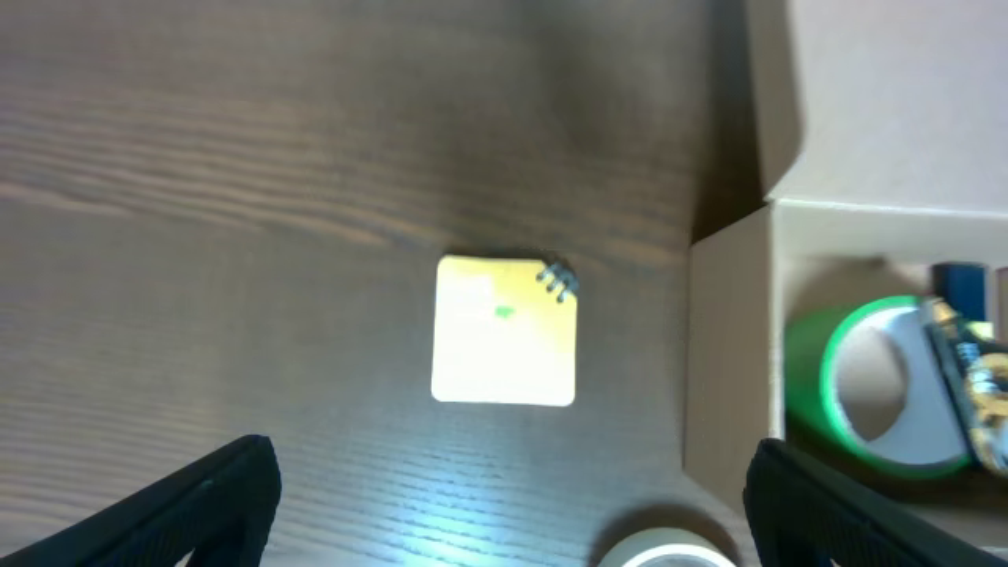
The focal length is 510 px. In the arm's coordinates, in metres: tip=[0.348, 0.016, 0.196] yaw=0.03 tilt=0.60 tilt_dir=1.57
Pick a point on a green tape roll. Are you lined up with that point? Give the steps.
Green tape roll: pixel (919, 451)
Spot straight below the gripper: (498, 394)
Gap right in the picture: about 0.215 m
Gap up in the picture: about -0.025 m
Picture right, in the arm's axes = (cos(yaw), sin(yaw)) = (cos(0.03), sin(0.03)) = (1.000, 0.030)
Picture up, in the arm's axes = (-sin(yaw), cos(yaw)) = (-0.030, 1.000)
Move = gap right * picture right + gap up * picture up = 0.215 * (1.000, 0.030) + (-0.025) * (-0.030, 1.000) = (0.216, -0.019) m
Goal = tip + move = (0.348, 0.016) + (0.216, -0.019) = (0.564, -0.003) m
Length of the move = sqrt(0.216^2 + (-0.019)^2) = 0.217 m
Lined up (within 0.02 m)? 0.217 >= 0.02, so no
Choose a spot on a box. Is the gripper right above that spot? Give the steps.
Box: pixel (879, 85)
Spot straight below the gripper: (498, 394)
Gap right in the picture: about 0.162 m
Gap up in the picture: about 0.138 m
Picture right, in the arm's axes = (cos(yaw), sin(yaw)) = (cos(0.03), sin(0.03)) = (1.000, 0.030)
Picture up, in the arm's axes = (-sin(yaw), cos(yaw)) = (-0.030, 1.000)
Move = gap right * picture right + gap up * picture up = 0.162 * (1.000, 0.030) + 0.138 * (-0.030, 1.000) = (0.158, 0.143) m
Goal = tip + move = (0.348, 0.016) + (0.158, 0.143) = (0.506, 0.159) m
Length of the move = sqrt(0.158^2 + 0.143^2) = 0.213 m
Lined up (within 0.02 m)? 0.213 >= 0.02, so no
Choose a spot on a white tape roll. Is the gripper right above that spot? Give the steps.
White tape roll: pixel (670, 542)
Spot straight below the gripper: (498, 394)
Gap right in the picture: about 0.093 m
Gap up in the picture: about -0.077 m
Picture right, in the arm's axes = (cos(yaw), sin(yaw)) = (cos(0.03), sin(0.03)) = (1.000, 0.030)
Picture up, in the arm's axes = (-sin(yaw), cos(yaw)) = (-0.030, 1.000)
Move = gap right * picture right + gap up * picture up = 0.093 * (1.000, 0.030) + (-0.077) * (-0.030, 1.000) = (0.095, -0.074) m
Goal = tip + move = (0.348, 0.016) + (0.095, -0.074) = (0.443, -0.058) m
Length of the move = sqrt(0.095^2 + (-0.074)^2) = 0.120 m
Lined up (within 0.02 m)? 0.120 >= 0.02, so no
